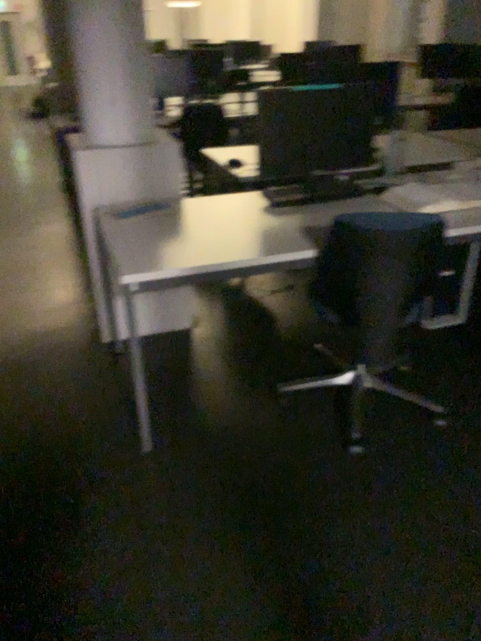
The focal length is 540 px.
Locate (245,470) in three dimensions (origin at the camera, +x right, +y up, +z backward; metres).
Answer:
(0.02, -0.57, -1.94)

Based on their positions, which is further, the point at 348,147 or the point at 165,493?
the point at 348,147

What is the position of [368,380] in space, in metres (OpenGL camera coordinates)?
(0.52, -0.27, -2.16)

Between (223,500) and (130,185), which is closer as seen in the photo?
(223,500)

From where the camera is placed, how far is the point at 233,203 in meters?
2.36

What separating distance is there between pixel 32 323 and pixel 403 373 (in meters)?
1.95

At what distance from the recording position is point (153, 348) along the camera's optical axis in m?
2.69

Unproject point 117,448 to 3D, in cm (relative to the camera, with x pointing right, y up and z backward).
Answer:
(-47, -52, -206)

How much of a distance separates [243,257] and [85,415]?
97 centimetres

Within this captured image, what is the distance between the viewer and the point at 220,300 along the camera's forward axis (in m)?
3.14

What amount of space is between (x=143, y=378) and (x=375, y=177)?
1413mm

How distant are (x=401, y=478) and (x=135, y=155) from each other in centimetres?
174

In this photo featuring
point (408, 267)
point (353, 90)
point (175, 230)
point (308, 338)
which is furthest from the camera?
point (308, 338)

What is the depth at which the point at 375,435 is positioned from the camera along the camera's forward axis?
2086 mm

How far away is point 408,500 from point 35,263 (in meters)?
2.93

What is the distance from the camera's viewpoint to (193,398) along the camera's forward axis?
2322mm

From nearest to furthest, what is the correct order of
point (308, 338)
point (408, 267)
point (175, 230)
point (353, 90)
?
point (408, 267) < point (175, 230) < point (353, 90) < point (308, 338)

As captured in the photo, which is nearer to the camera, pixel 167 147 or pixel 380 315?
pixel 380 315

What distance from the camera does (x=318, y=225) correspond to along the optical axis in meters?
2.07

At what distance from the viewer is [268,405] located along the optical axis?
227cm

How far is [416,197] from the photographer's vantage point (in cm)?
228

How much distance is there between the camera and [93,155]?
239 cm

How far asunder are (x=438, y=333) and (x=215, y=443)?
3.80ft
